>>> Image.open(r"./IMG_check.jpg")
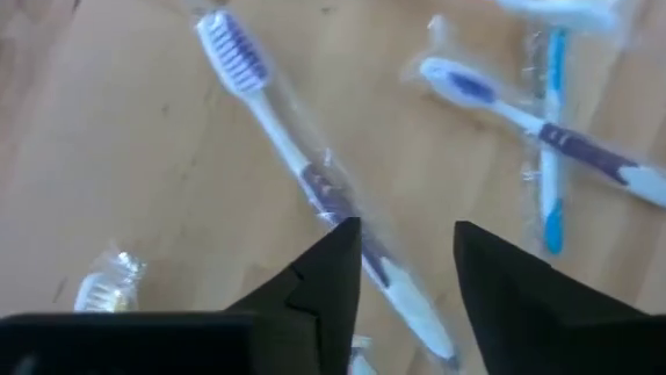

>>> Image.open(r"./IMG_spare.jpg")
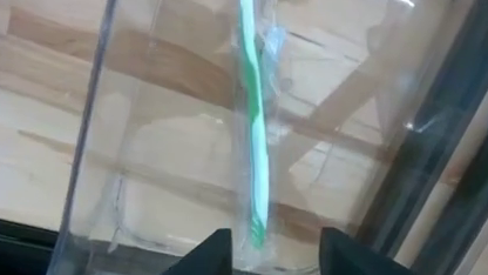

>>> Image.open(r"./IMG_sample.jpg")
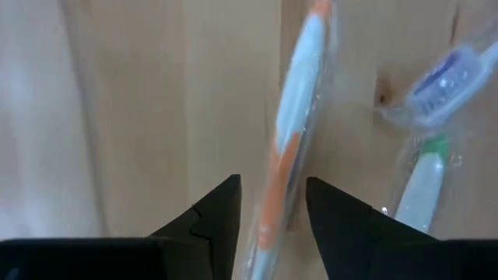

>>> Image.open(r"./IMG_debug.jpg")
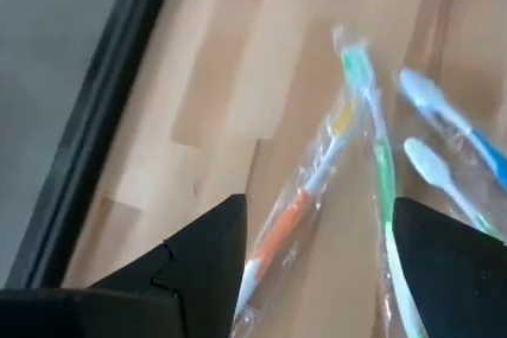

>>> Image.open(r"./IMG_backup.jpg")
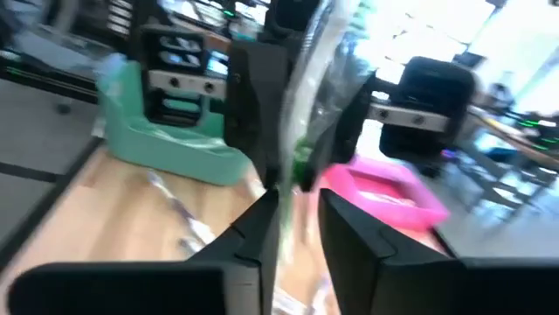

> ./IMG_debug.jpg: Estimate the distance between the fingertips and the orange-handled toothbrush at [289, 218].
About 5.4 in.
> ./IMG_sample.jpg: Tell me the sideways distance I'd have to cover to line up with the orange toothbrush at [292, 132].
0.4 in right.
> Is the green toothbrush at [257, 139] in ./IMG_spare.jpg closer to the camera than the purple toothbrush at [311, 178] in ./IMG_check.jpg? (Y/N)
N.
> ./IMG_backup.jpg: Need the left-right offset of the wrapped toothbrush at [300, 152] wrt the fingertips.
0.1 in left.
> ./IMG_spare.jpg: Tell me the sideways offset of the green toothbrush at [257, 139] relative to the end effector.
0.2 in left.
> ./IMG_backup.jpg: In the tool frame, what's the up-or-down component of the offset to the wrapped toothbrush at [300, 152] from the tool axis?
0.9 in up.
